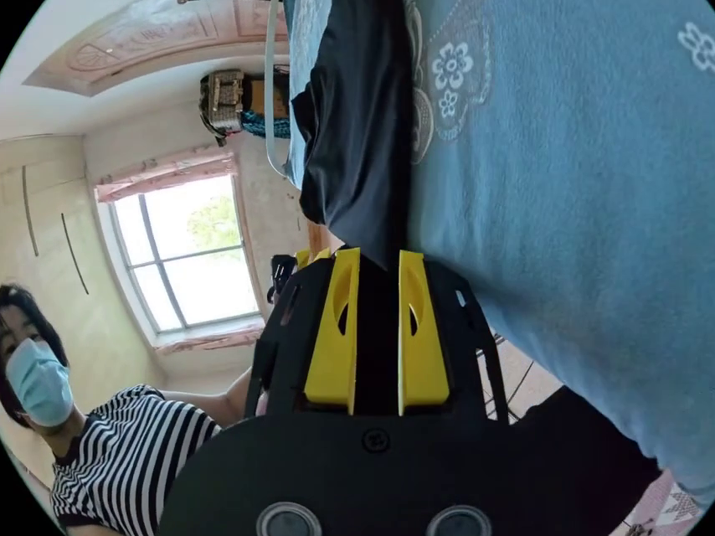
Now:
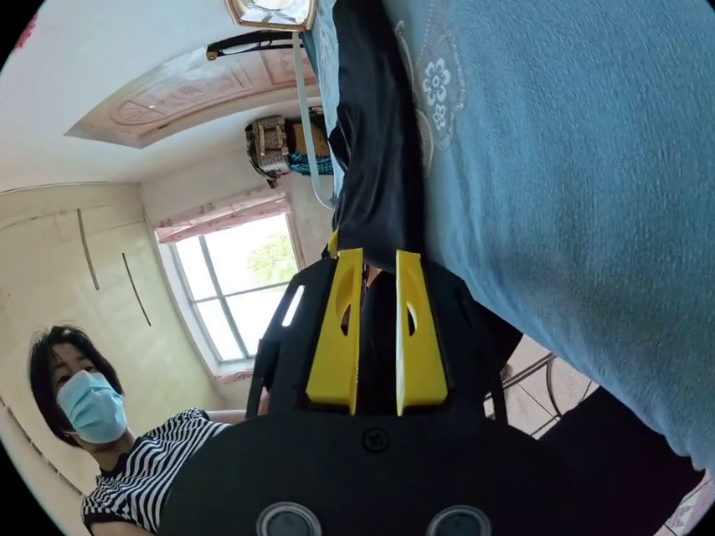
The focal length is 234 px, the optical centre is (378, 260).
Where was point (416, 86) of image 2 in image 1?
[422, 64]
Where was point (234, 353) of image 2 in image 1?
[172, 322]
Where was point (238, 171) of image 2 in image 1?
[186, 125]
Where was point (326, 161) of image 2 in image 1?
[282, 123]
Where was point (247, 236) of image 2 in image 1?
[189, 197]
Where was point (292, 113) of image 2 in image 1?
[253, 68]
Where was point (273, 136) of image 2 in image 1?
[229, 90]
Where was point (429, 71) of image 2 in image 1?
[445, 53]
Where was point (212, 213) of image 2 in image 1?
[154, 170]
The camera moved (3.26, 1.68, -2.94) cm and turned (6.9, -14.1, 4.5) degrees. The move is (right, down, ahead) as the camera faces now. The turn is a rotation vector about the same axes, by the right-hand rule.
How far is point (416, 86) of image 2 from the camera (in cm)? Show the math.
In image 1: (422, 64)
Lens distortion: too large to triangulate
Depth ≈ 21.2 cm
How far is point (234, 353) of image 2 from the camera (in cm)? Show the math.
In image 1: (172, 322)
Lens distortion: too large to triangulate
Depth ≈ 429.1 cm
